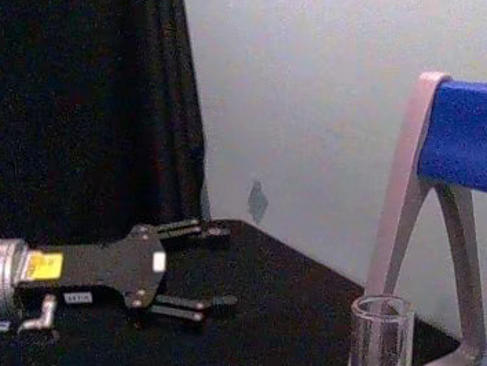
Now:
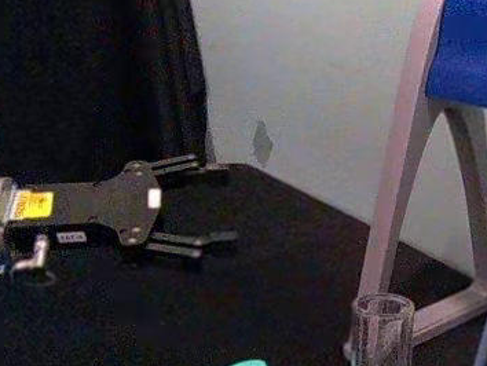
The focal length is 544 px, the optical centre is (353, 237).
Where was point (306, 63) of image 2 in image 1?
[303, 130]
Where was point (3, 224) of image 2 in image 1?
[14, 285]
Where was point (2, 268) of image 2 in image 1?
[6, 326]
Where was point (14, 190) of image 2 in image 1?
[25, 252]
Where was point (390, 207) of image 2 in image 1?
[382, 275]
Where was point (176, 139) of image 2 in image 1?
[173, 194]
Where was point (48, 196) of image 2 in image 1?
[58, 258]
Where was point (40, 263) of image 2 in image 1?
[47, 323]
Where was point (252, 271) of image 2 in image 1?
[246, 329]
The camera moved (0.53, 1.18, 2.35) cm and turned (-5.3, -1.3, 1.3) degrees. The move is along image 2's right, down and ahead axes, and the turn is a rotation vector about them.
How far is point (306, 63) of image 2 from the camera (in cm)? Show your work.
Same point in image 1: (303, 130)
Lens distortion: small
With the camera's turn undone = (303, 130) rotated by (5.3, 1.3, -1.3) degrees = (311, 78)
Shift in y = 78 − 63 = 15 px
Pixels from centre = 78 − 237 = -159 px
Depth = (focal length × move down − pixels from centre × move ahead) / shift = (544 × 1.18 − (-159) × 2.35) / 15 = (641.92 − (-373.65)) / 15 = 1015.57 / 15 = 67.7 cm
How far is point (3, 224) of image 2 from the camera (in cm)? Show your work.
Same point in image 1: (14, 285)
Lens distortion: small
With the camera's turn undone = (14, 285) rotated by (5.3, 1.3, -1.3) degrees = (33, 242)
Shift in x = 33 − 3 = 30 px
Pixels from centre = 33 − 353 = -320 px
Depth = (focal length × move right − pixels from centre × move ahead) / shift = (544 × 0.53 − (-320) × 2.35) / 30 = (288.32 − (-752)) / 30 = 1040.32 / 30 = 34.7 cm
